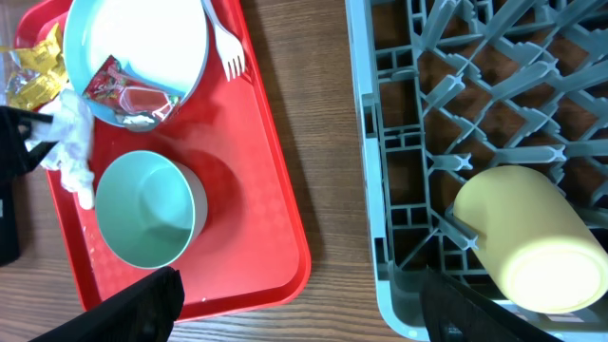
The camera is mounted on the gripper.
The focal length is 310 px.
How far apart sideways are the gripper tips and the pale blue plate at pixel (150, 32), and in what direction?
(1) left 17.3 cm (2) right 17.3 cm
1
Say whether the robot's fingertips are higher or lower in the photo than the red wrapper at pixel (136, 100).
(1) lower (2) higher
1
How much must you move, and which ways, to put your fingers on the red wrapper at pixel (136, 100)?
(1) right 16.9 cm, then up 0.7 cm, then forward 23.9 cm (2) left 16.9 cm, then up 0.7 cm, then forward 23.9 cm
2
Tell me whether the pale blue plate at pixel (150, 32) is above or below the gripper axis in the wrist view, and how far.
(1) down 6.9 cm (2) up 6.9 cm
2
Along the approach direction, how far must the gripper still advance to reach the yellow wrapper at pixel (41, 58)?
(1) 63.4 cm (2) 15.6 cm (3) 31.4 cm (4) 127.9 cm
3
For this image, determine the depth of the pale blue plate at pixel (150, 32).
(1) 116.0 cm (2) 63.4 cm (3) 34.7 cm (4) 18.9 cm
3
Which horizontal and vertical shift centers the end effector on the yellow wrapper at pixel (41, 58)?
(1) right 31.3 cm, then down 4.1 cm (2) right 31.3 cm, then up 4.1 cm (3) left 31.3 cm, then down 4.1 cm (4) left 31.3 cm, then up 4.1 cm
4
